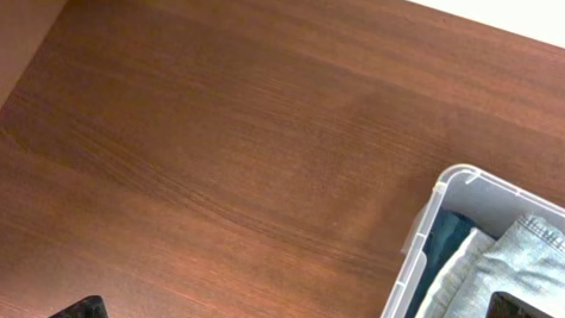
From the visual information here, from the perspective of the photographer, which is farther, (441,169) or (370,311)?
(441,169)

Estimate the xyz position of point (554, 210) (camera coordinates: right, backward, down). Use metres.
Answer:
(0.269, -0.362, 0.050)

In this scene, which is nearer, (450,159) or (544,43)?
(450,159)

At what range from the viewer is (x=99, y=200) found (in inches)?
20.99

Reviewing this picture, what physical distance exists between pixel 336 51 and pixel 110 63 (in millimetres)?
340

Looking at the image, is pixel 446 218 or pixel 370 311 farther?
pixel 370 311

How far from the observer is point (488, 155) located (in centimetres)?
52.2

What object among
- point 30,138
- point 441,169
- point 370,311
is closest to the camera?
point 370,311

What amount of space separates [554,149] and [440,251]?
0.855 feet

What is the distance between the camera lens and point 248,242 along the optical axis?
0.504 m

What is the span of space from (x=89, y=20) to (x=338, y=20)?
387 millimetres

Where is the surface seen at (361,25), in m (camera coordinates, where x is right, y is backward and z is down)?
(0.121, -0.597, -0.204)

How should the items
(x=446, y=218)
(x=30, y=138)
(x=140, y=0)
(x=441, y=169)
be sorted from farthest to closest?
(x=140, y=0) → (x=30, y=138) → (x=441, y=169) → (x=446, y=218)

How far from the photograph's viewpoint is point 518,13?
1.799ft

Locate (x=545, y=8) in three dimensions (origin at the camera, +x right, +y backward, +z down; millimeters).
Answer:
(365, -523, -208)

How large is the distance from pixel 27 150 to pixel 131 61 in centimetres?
19.3

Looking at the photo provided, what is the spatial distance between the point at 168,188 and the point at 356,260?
0.883 feet

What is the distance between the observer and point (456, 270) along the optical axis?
0.394 m

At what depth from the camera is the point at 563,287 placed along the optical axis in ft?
1.152

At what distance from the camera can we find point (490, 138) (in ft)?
1.737

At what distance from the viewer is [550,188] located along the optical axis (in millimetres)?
502

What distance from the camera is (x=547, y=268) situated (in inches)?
14.03

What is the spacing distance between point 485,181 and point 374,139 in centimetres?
18.5
